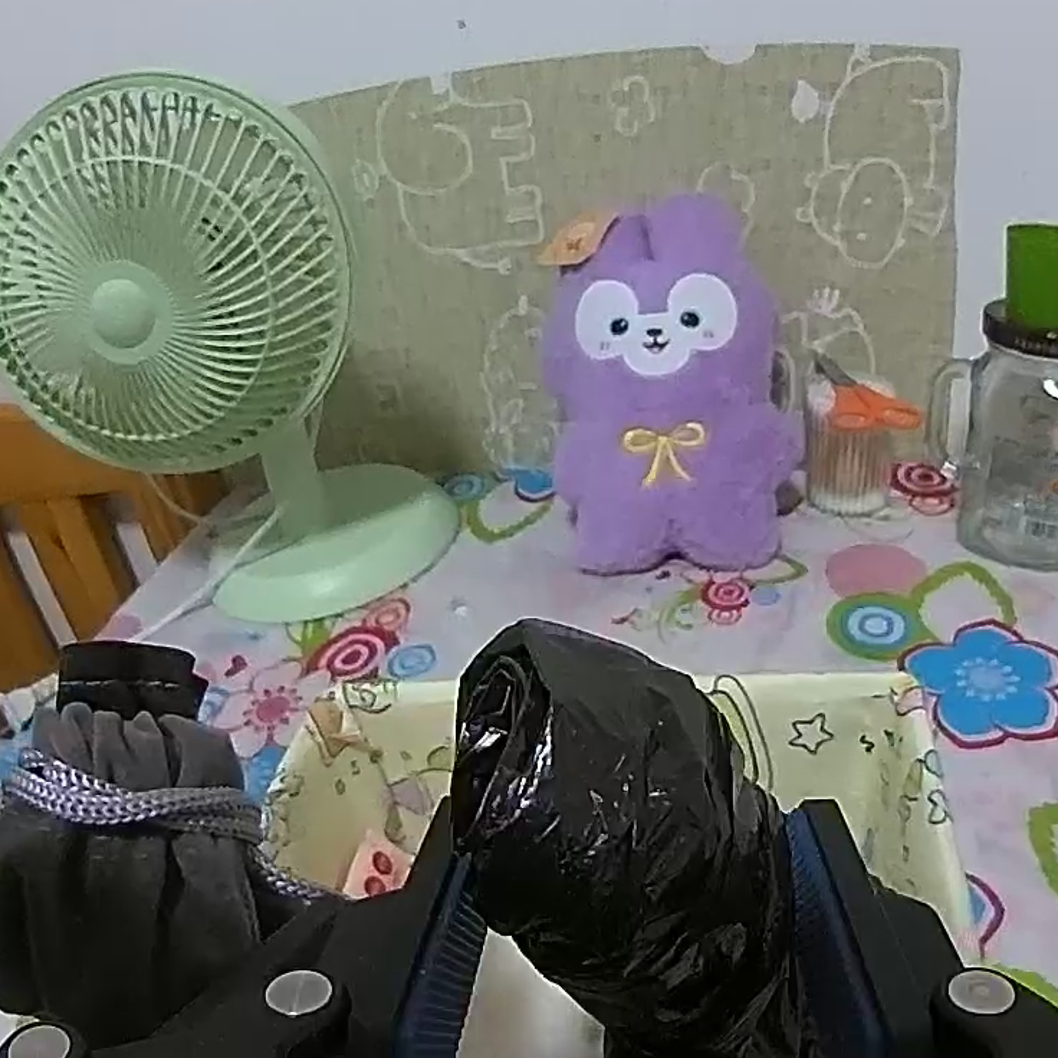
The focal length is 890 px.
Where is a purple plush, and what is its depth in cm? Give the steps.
Position in the image: (680, 449)
Edges: (558, 401), (769, 375)
Size in the image = sqrt((769 - 558)**2 + (401 - 375)**2) = 213 px
Actual size ~ 12.0 cm
Distance = focal length * actual size / size in the image = 890 * 12.0 / 213 = 50.1 cm
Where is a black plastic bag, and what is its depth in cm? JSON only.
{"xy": [615, 831], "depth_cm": 9.0}
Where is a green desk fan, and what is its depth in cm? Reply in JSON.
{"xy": [160, 235], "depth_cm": 33.4}
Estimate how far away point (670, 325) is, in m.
0.472
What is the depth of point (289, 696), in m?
0.441
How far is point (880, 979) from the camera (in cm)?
8.0
